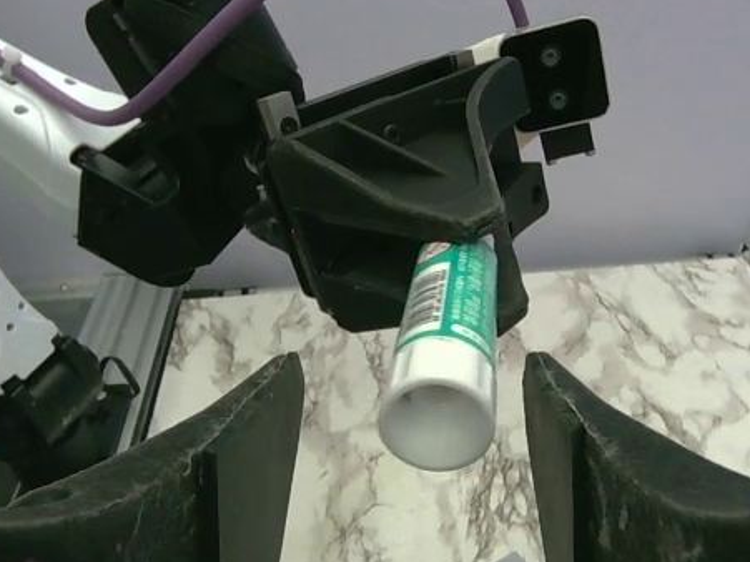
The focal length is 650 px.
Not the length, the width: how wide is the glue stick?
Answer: 1.8 cm
